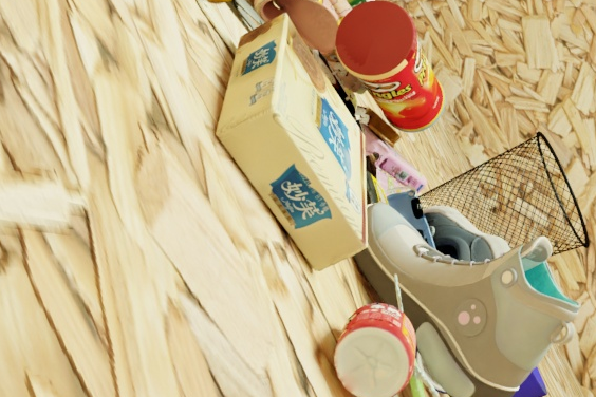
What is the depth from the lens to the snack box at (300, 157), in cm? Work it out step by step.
Edge pixels: (233, 59), (365, 247)
Real size across the view ≈ 20.2 cm
Size in pixels = √((365 - 233)² + (247 - 59)²) = 230 px
Focal length ≈ 970 px
Depth = focal length · real size / size in pixels = 970 · 20.2 / 230 = 85.2 cm
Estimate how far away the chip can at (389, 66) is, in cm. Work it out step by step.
Edge pixels: (362, 3), (417, 130)
Real size across the view ≈ 15.9 cm
Size in pixels = √((417 - 362)² + (130 - 3)²) = 138 px
Depth = focal length · real size / size in pixels = 970 · 15.9 / 138 = 111.8 cm
